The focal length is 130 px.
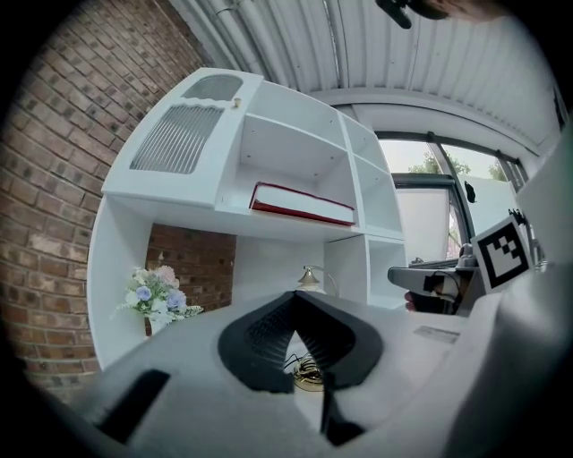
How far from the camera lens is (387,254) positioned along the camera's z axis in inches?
21.22

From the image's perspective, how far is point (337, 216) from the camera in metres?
0.332

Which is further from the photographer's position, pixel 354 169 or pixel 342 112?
pixel 342 112

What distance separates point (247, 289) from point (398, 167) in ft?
5.948

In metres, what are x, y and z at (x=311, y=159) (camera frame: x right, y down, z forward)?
(0.091, -0.277, 0.525)

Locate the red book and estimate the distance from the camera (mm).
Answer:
(301, 203), 296 mm

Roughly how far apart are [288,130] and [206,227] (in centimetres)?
42.7

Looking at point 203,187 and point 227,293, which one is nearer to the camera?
point 203,187

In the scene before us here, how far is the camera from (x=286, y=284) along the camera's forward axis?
0.822 metres

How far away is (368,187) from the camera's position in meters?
0.672

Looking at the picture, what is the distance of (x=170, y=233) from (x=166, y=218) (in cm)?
28.3

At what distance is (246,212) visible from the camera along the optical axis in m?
0.271

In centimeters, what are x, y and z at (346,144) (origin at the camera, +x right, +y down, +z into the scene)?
(22.9, -33.1, 47.5)

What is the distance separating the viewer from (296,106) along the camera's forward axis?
54.1cm

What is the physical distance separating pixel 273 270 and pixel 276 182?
56.6cm

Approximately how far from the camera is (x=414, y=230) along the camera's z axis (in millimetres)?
955

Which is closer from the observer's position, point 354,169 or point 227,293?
point 354,169

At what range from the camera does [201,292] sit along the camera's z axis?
25.97 inches
